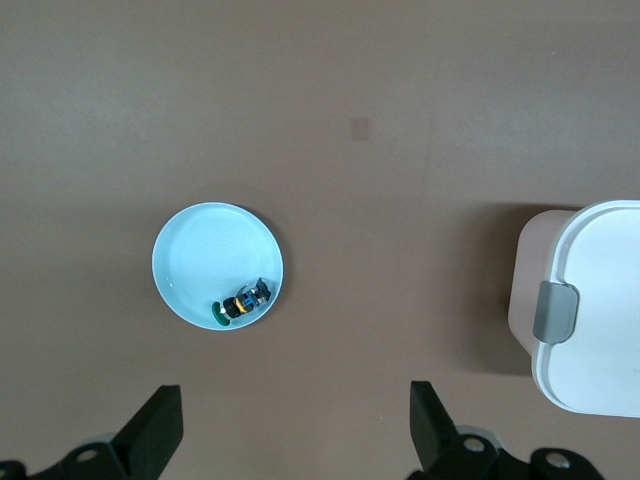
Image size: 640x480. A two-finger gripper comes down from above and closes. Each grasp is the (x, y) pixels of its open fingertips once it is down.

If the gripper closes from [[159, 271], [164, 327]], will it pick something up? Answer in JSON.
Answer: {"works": false, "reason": "finger_hits_object"}

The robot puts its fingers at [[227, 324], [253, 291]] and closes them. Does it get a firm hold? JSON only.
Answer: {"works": false, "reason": "too_narrow"}

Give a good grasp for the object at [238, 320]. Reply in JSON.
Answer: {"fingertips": [[233, 284], [264, 321]]}

